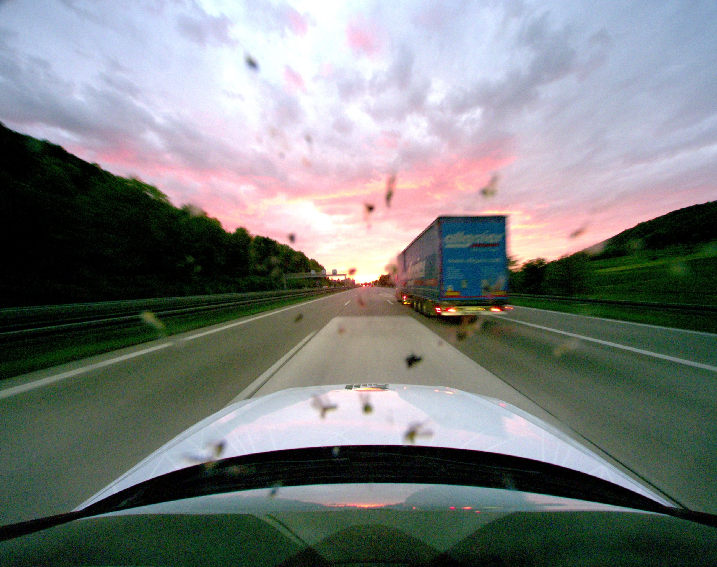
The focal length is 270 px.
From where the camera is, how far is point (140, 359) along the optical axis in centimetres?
569

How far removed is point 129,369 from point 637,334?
39.5 ft

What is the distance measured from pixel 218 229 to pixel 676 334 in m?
77.4

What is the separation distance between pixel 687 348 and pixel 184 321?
14679 millimetres

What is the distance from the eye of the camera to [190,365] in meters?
5.11

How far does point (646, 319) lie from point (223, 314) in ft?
57.2

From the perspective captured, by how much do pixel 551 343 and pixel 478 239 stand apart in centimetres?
371

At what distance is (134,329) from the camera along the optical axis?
8.40 m

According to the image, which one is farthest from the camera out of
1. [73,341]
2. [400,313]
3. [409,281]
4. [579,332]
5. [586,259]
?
[586,259]

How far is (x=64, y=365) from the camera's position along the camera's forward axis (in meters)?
5.36

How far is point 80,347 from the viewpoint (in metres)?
6.22

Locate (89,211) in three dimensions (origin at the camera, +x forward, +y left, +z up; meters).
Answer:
(36.13, 36.93, 9.31)

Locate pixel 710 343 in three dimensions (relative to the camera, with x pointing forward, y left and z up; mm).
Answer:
(6221, -8047, -1398)

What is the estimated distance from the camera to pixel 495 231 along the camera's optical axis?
8.69 m

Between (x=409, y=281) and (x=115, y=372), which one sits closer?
(x=115, y=372)

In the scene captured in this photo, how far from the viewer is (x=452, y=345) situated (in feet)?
21.0

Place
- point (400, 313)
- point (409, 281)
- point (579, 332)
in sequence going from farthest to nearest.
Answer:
point (409, 281), point (400, 313), point (579, 332)

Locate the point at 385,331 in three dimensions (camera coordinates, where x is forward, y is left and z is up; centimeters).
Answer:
(849, -69, -155)

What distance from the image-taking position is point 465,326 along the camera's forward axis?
920cm

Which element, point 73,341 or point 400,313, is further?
point 400,313

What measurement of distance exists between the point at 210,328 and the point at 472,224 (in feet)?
32.5

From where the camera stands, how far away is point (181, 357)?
572 cm
